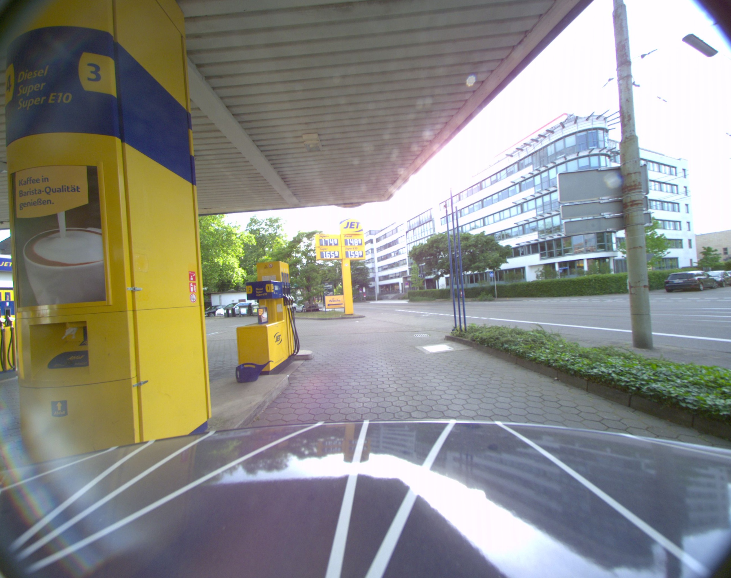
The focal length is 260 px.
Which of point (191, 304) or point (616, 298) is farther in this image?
point (616, 298)

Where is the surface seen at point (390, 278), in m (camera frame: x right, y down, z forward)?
(7.02, -3.99, 76.34)

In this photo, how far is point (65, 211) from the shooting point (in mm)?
1779

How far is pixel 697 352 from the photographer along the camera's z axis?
6225mm

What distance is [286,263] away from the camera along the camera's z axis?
29.7 m

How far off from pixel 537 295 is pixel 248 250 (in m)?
53.7

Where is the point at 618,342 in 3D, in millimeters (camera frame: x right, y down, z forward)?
(7430, 1502, 7597)

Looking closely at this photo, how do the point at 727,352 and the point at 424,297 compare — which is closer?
the point at 727,352

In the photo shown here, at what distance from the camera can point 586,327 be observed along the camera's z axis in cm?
1016

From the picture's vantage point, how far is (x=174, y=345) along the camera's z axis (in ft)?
7.92

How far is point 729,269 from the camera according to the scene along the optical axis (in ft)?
107

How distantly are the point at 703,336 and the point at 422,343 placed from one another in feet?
26.4

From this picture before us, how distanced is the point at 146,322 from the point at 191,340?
58cm

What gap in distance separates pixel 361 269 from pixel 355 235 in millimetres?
43882

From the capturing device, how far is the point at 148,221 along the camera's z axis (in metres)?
2.23

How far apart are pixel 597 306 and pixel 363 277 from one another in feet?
161

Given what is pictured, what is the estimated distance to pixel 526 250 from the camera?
3722cm

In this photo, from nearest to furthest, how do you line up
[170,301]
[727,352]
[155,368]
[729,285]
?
[155,368] → [170,301] → [727,352] → [729,285]

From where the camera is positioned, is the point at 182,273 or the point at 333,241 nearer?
the point at 182,273

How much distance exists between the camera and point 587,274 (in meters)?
27.7

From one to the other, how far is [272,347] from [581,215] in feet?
25.3

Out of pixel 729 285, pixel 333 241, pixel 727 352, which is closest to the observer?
pixel 727 352

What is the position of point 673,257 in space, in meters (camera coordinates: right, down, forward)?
(50.52, -5.64, 42.37)
